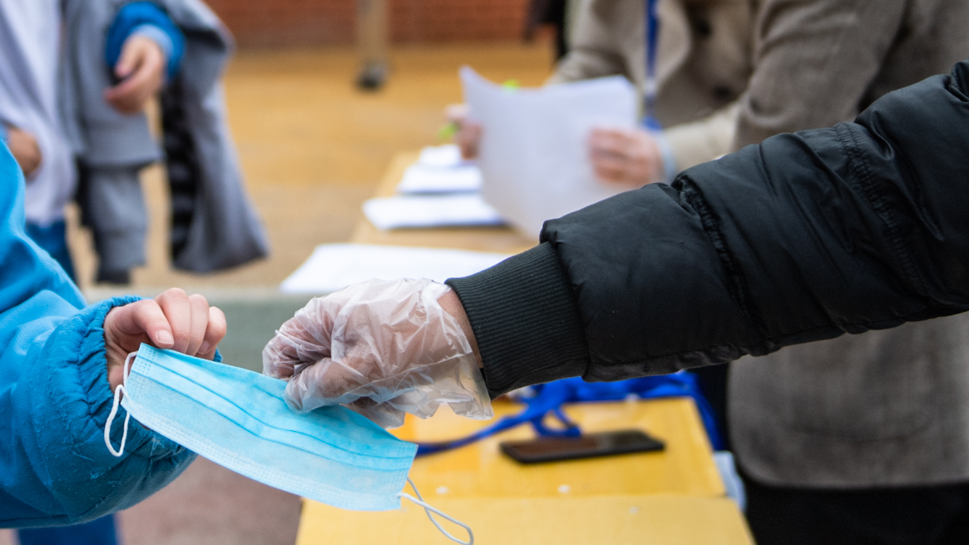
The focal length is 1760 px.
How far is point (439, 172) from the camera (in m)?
4.45
